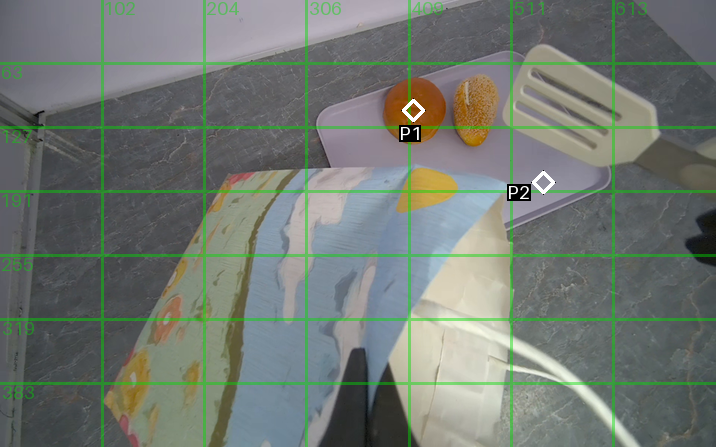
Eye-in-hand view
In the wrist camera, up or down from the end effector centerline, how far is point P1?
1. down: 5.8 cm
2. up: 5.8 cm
2. up: 5.8 cm

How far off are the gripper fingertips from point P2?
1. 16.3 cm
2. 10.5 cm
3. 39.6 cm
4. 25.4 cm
3. 39.6 cm

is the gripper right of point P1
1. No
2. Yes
1. No

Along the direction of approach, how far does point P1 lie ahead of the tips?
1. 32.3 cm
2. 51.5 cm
1. 32.3 cm

